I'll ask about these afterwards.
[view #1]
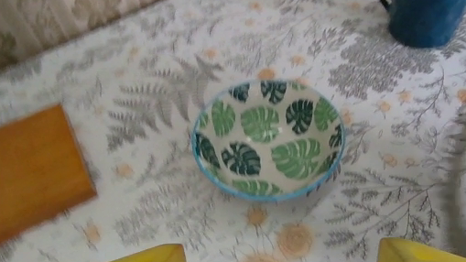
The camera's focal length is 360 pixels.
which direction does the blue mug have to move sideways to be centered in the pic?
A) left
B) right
A)
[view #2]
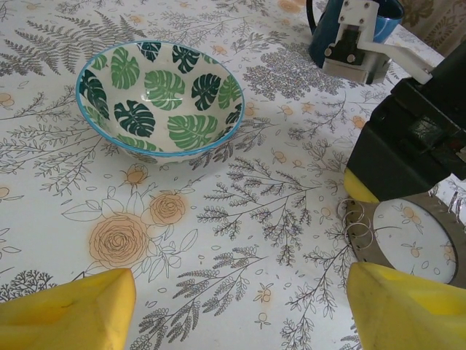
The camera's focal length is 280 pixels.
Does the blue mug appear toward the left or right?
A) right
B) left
A)
